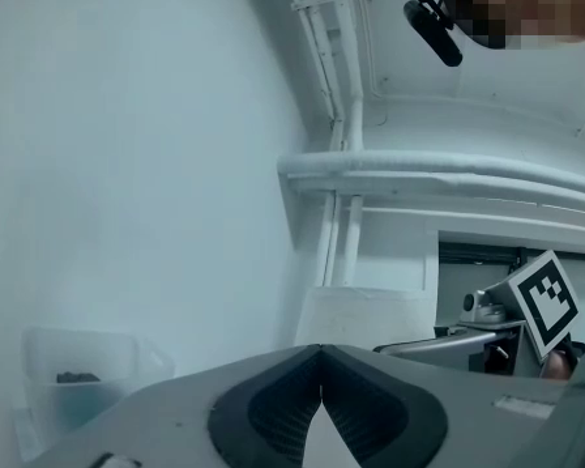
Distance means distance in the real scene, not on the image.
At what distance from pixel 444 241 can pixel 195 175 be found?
5.960 ft

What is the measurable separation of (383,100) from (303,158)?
1254mm

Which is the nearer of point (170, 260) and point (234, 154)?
point (170, 260)

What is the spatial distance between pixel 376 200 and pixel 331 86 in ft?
3.243

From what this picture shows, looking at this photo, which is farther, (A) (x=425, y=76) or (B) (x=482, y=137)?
(A) (x=425, y=76)

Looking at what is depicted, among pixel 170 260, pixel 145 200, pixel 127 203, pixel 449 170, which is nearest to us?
pixel 127 203

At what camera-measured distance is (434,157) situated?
906 millimetres

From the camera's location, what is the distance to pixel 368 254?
143.0 centimetres

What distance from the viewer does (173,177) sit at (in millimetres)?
654

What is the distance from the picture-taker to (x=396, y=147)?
4.646ft

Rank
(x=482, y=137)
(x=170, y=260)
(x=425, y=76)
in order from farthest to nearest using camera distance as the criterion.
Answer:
(x=425, y=76) → (x=482, y=137) → (x=170, y=260)

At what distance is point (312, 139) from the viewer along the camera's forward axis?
182.0cm

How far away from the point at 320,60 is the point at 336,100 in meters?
0.364

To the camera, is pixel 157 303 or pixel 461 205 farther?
pixel 461 205

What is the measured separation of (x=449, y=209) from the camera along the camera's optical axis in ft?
4.212

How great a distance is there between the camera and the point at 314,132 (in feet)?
6.053

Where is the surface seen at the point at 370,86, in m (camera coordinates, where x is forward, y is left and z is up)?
(1.538, -0.707, 1.406)

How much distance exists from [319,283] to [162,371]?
101.1 cm

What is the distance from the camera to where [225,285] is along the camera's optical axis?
0.946 metres

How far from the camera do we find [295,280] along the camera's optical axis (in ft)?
5.246

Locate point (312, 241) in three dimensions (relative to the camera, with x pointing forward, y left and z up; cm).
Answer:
(167.2, -17.2, -6.1)

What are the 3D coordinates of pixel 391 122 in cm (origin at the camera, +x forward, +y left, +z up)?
(151.9, -87.0, 102.2)

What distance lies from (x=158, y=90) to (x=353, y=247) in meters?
1.290
